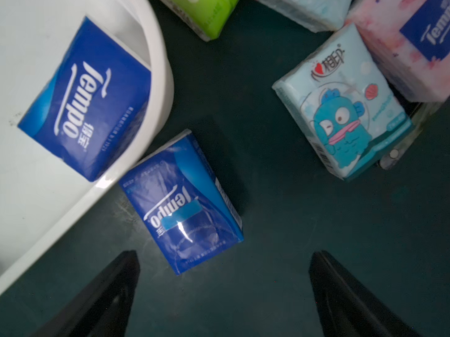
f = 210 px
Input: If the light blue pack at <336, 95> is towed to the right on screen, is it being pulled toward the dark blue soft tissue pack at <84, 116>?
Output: No
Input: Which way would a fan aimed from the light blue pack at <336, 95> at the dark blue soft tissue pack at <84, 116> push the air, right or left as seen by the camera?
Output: Left
